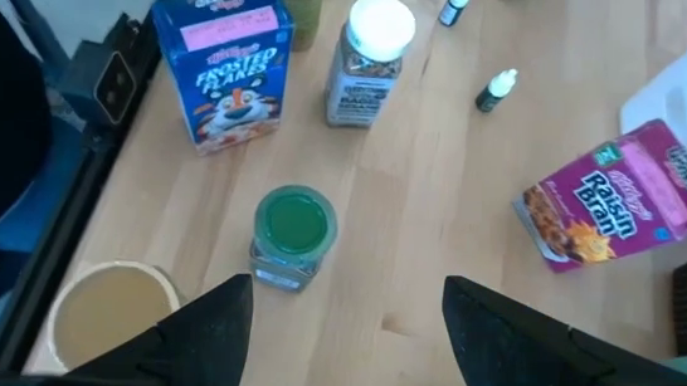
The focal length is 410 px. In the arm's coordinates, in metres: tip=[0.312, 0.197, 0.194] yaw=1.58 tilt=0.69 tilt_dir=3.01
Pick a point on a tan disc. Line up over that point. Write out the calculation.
Tan disc: at (115, 313)
Spot straight below the gripper: (295, 337)
Error right in the image ≈ -0.093 m
Error up in the image ≈ 0.004 m
Image right, in the arm's axes = (cos(yaw), sin(yaw)) = (cos(1.58), sin(1.58)) = (-0.009, 1.000)
Image up, in the arm's axes = (-sin(yaw), cos(yaw)) = (-1.000, -0.009)
Move = error right × image right + error up × image up = -0.093 × (-0.009, 1.000) + 0.004 × (-1.000, -0.009) = (-0.003, -0.093) m
New position = tip + move = (0.312, 0.197) + (-0.003, -0.093) = (0.309, 0.104) m
Length of the move = √((-0.003)² + (-0.093)²) = 0.093 m
Lined up before moving (within 0.02 m)? 0.093 ≥ 0.02, so no
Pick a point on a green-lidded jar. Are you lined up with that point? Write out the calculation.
Green-lidded jar: at (290, 233)
Spot straight below the gripper: (295, 337)
Error right in the image ≈ -0.012 m
Error up in the image ≈ 0.047 m
Image right, in the arm's axes = (cos(yaw), sin(yaw)) = (cos(1.58), sin(1.58)) = (-0.009, 1.000)
Image up, in the arm's axes = (-sin(yaw), cos(yaw)) = (-1.000, -0.009)
Move = error right × image right + error up × image up = -0.012 × (-0.009, 1.000) + 0.047 × (-1.000, -0.009) = (-0.047, -0.012) m
New position = tip + move = (0.312, 0.197) + (-0.047, -0.012) = (0.265, 0.185) m
Length of the move = √((-0.047)² + (-0.012)²) = 0.049 m
Lined up (within 0.02 m)? 0.049 ≥ 0.02, so no
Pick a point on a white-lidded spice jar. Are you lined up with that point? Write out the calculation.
White-lidded spice jar: at (369, 57)
Spot straight below the gripper: (295, 337)
Error right in the image ≈ 0.039 m
Error up in the image ≈ 0.176 m
Image right, in the arm's axes = (cos(yaw), sin(yaw)) = (cos(1.58), sin(1.58)) = (-0.009, 1.000)
Image up, in the arm's axes = (-sin(yaw), cos(yaw)) = (-1.000, -0.009)
Move = error right × image right + error up × image up = 0.039 × (-0.009, 1.000) + 0.176 × (-1.000, -0.009) = (-0.176, 0.037) m
New position = tip + move = (0.312, 0.197) + (-0.176, 0.037) = (0.136, 0.234) m
Length of the move = √((-0.176)² + 0.037²) = 0.180 m
Lined up (within 0.02 m)? 0.180 ≥ 0.02, so no
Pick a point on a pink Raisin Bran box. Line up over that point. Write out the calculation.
Pink Raisin Bran box: at (618, 195)
Spot straight below the gripper: (295, 337)
Error right in the image ≈ 0.199 m
Error up in the image ≈ 0.084 m
Image right, in the arm's axes = (cos(yaw), sin(yaw)) = (cos(1.58), sin(1.58)) = (-0.009, 1.000)
Image up, in the arm's axes = (-sin(yaw), cos(yaw)) = (-1.000, -0.009)
Move = error right × image right + error up × image up = 0.199 × (-0.009, 1.000) + 0.084 × (-1.000, -0.009) = (-0.086, 0.198) m
New position = tip + move = (0.312, 0.197) + (-0.086, 0.198) = (0.226, 0.395) m
Length of the move = √((-0.086)² + 0.198²) = 0.216 m
Lined up before moving (within 0.02 m)? 0.216 ≥ 0.02, so no
